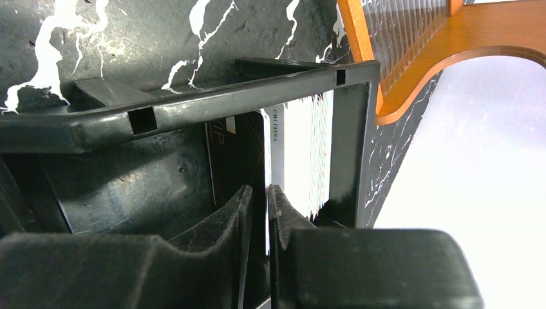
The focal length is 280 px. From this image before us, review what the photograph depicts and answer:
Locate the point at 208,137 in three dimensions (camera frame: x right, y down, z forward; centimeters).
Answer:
(-4.1, -1.3, 17.5)

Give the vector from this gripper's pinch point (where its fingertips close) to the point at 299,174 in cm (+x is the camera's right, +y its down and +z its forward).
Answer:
(2.3, -0.8, 1.0)

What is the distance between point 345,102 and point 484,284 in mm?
340

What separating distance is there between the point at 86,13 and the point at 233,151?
0.301ft

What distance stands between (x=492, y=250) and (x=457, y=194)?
7.7cm

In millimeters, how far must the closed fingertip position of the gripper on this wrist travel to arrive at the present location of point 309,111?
50

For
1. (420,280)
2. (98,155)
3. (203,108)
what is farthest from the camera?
(98,155)

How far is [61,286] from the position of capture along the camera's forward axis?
0.030 metres

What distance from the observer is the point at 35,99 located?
12.1 centimetres

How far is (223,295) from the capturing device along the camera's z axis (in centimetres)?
6.7

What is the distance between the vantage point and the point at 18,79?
11.6 centimetres

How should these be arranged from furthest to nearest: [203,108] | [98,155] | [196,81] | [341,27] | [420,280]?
[341,27], [196,81], [98,155], [203,108], [420,280]

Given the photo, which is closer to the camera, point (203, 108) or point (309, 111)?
point (203, 108)

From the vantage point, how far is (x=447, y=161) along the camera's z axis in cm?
39.9

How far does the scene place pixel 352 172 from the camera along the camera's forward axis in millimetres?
169

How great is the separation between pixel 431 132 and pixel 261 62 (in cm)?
35.3

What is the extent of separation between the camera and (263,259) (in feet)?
0.504

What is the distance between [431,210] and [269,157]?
355 millimetres

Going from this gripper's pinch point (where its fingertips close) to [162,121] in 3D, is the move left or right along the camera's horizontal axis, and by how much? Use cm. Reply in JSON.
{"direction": "left", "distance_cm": 2.7}

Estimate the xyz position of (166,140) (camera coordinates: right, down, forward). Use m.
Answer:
(-0.063, -0.010, 0.164)

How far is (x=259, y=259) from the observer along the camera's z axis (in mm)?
156

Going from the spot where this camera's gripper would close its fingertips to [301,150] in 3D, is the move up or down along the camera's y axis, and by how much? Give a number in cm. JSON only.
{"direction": "up", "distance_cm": 2.1}

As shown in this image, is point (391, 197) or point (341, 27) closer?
point (341, 27)

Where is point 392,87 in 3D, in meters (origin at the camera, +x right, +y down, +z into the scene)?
(0.120, -0.070, 0.281)

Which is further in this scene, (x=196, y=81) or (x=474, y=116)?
(x=474, y=116)

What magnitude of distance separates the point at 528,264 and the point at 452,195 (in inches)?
4.17

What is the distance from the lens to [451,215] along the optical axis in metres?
0.378
